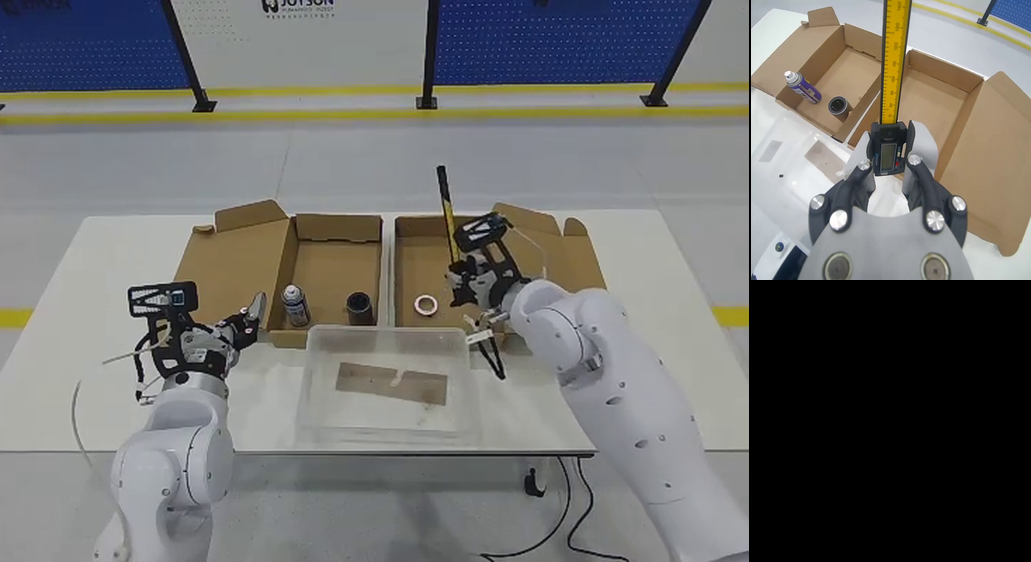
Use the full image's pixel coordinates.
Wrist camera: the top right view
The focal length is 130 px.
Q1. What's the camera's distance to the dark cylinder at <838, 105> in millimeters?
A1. 326 mm

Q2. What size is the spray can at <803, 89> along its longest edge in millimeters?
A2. 113 mm

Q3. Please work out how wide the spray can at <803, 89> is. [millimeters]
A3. 44 mm

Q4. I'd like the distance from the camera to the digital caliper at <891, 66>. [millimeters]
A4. 88 mm

